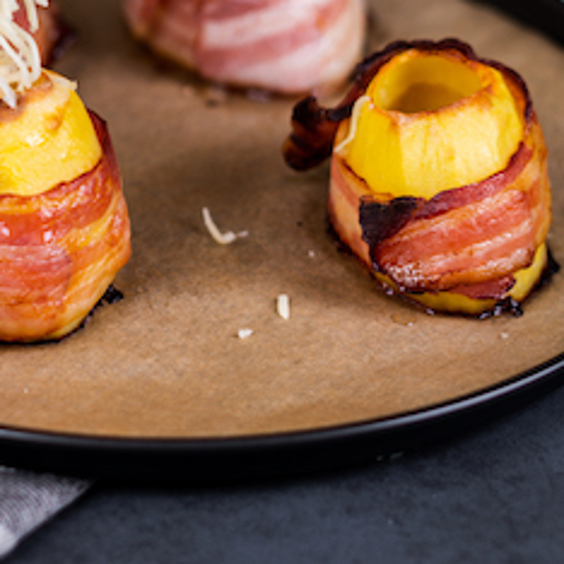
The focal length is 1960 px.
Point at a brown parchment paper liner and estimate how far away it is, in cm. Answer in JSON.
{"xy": [177, 271], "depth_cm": 55.8}
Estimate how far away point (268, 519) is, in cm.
48.1
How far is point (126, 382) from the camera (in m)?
0.51
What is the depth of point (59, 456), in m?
0.48
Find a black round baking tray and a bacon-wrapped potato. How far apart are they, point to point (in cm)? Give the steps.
Black round baking tray: at (319, 439), depth ≈ 47.4 cm
Bacon-wrapped potato: at (435, 177), depth ≈ 53.4 cm
Gap across the image ≈ 7.4 cm
Depth gap = 53.4 - 47.4 = 6.0 cm
Distance = √(gap across the image² + depth gap²) = √(7.4² + 6.0²) = 9.5 cm
